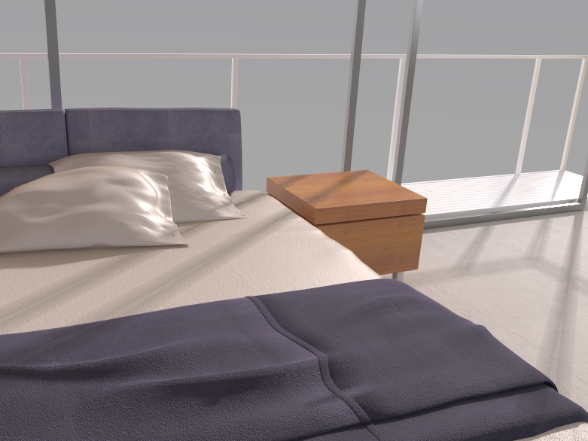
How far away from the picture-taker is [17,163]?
9.44 feet

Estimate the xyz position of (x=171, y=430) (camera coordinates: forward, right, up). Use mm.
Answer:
(1426, -266, -457)

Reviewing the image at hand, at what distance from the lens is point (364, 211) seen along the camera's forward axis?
10.5ft

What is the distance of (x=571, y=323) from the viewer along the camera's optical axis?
3399 mm

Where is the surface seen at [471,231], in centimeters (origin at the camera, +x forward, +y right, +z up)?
(465, 122, -8)

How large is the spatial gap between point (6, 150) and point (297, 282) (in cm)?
147

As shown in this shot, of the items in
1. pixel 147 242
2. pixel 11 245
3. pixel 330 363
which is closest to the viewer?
pixel 330 363

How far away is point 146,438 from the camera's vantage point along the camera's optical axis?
1.40m

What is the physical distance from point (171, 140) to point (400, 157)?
1.76m

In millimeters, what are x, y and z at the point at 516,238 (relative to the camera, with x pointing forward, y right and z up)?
(4571, 1500, -121)

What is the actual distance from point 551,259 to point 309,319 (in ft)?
8.99

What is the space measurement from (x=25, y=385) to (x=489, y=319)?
245cm

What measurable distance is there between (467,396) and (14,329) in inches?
48.9

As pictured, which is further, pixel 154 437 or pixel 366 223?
pixel 366 223

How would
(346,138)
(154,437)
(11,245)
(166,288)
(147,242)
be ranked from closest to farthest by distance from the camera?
(154,437) < (166,288) < (11,245) < (147,242) < (346,138)

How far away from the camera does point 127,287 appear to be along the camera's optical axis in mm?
2164

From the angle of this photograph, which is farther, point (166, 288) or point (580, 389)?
point (580, 389)

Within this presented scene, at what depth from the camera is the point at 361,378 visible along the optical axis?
5.50ft

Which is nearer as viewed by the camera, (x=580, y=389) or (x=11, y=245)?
(x=11, y=245)

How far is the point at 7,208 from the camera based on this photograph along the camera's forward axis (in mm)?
2422

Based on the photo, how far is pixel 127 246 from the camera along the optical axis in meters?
2.47

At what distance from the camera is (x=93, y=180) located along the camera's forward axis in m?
2.59

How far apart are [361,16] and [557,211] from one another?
7.59 feet
